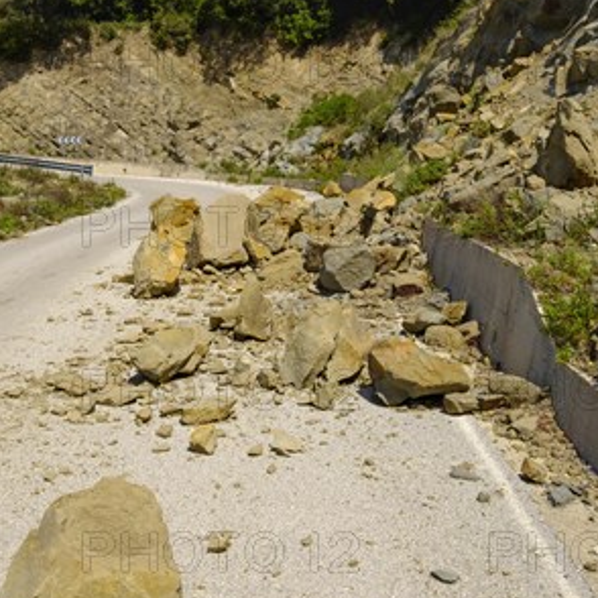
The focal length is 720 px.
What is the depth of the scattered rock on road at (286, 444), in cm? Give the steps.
Edges: (270, 434), (302, 452)
True span ≈ 32.3 cm
Span in pixels = √((302 − 270)² + (452 − 434)²) = 37 px
Depth = focal length × true span ÷ span in pixels = 720 × 32.3 ÷ 37 = 628.5 cm
